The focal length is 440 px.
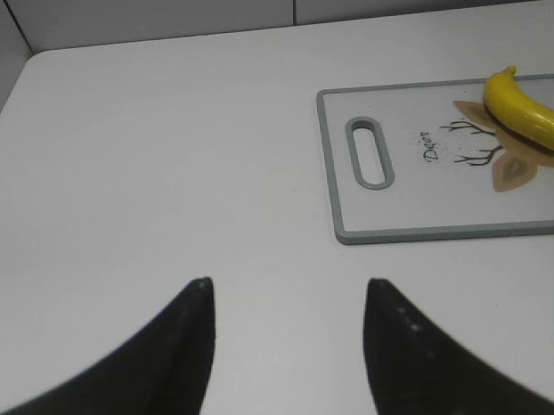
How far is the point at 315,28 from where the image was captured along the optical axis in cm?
64.1

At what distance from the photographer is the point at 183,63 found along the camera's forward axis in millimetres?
605

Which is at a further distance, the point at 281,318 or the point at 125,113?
the point at 125,113

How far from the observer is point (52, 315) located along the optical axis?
377 millimetres

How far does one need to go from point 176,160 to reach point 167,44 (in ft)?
0.806

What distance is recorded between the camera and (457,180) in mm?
433

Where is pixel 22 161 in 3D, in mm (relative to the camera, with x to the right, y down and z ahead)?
(-286, -52, 498)

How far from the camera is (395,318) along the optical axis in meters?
0.094

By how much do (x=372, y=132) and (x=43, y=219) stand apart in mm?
359

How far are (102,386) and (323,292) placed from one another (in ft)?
1.028

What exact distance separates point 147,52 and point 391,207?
1.403ft

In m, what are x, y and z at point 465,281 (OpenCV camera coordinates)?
(0.159, 0.063, 0.373)

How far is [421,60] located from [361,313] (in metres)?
0.376

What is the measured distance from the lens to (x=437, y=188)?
1.404ft

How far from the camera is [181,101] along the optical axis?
1.810ft

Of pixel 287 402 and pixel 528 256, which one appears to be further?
pixel 528 256

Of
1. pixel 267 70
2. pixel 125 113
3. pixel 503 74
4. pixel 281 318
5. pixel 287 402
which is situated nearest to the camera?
pixel 287 402

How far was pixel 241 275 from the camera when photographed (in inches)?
15.31

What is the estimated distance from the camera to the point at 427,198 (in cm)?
42.2

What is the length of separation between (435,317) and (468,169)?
0.548 ft

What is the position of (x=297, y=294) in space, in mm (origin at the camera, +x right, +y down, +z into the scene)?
(17, 74, 375)

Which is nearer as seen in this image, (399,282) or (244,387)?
(244,387)

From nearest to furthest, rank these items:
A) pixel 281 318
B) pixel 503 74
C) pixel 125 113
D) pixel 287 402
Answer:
pixel 287 402
pixel 281 318
pixel 503 74
pixel 125 113
